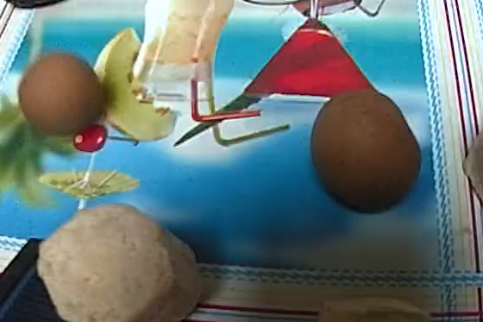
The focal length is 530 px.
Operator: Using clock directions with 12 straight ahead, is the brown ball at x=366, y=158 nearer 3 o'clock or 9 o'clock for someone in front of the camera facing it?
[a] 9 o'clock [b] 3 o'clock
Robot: a
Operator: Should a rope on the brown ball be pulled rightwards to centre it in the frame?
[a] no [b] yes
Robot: a
